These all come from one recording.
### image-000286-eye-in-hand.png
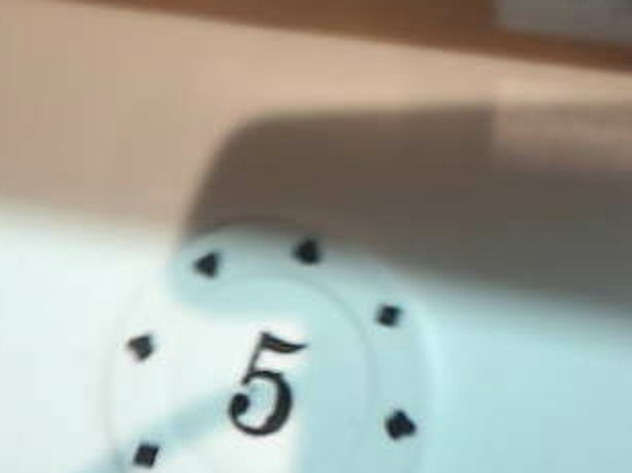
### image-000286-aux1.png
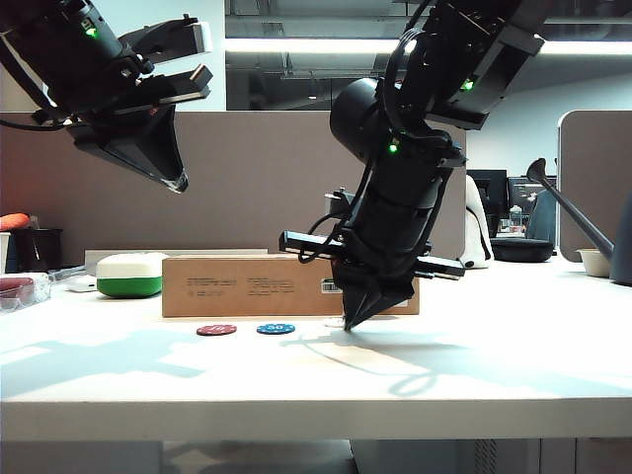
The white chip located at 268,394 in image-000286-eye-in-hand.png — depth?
111 millimetres
